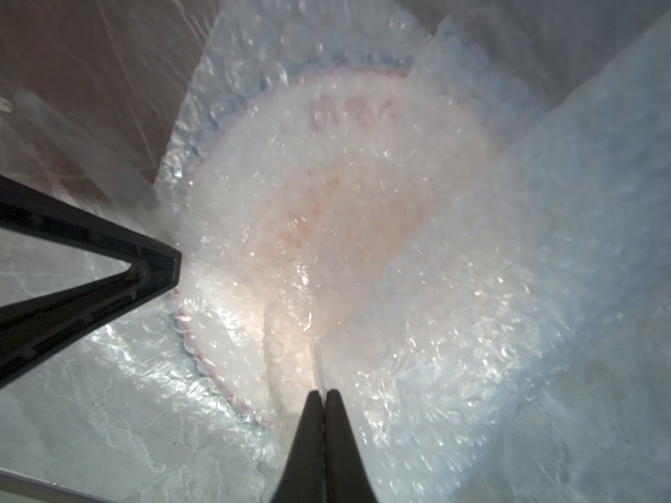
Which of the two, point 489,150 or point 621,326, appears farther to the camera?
point 621,326

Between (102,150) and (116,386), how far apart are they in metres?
0.124

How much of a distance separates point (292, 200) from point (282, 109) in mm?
41

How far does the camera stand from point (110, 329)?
0.154m

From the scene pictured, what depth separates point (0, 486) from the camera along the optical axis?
0.569ft

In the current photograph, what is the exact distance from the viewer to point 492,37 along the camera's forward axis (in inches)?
5.36

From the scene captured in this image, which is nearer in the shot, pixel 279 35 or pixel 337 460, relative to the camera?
pixel 337 460

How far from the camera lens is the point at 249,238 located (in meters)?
0.148

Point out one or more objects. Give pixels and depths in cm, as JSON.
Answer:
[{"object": "plate", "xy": [322, 187], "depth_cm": 14.5}]

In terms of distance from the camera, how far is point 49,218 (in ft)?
0.242

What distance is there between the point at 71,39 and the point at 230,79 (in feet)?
0.240

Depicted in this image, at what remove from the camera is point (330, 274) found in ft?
0.510

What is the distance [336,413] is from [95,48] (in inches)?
6.97

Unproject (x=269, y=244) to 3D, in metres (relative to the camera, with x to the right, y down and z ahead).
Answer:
(-0.035, -0.004, 0.150)

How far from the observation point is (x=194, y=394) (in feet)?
0.545

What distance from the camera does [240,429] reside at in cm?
17.4

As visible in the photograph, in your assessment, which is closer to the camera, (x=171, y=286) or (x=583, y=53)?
(x=171, y=286)

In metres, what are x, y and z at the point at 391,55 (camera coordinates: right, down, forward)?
(0.026, -0.087, 0.134)
